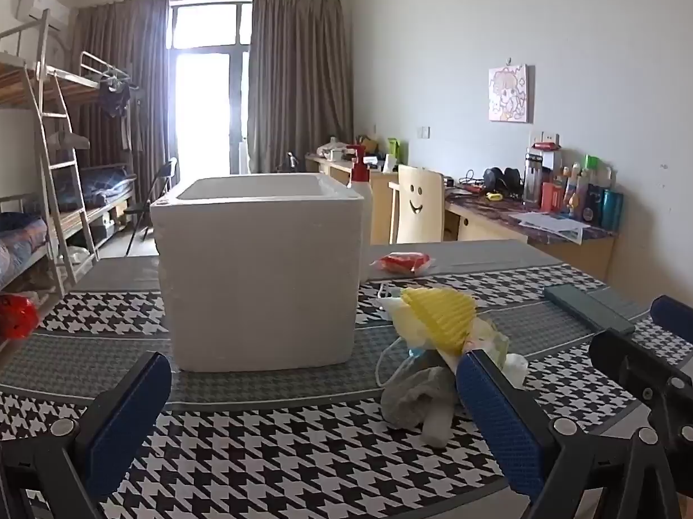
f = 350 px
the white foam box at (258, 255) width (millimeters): 167
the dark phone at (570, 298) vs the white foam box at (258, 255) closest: white foam box
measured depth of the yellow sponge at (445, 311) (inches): 11.3
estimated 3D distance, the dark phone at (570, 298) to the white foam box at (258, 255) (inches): 18.0
